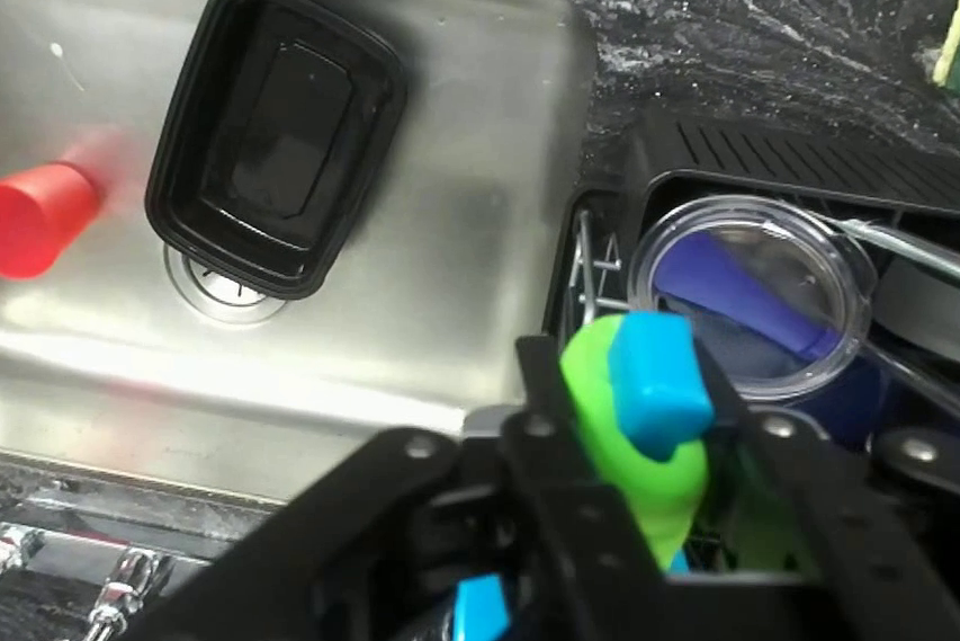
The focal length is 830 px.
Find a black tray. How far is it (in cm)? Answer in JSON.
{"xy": [277, 136], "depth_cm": 65.6}
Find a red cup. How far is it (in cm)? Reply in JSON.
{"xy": [30, 220], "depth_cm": 62.4}
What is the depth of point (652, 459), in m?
0.139
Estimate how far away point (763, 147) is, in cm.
36.7
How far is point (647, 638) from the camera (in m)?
0.076
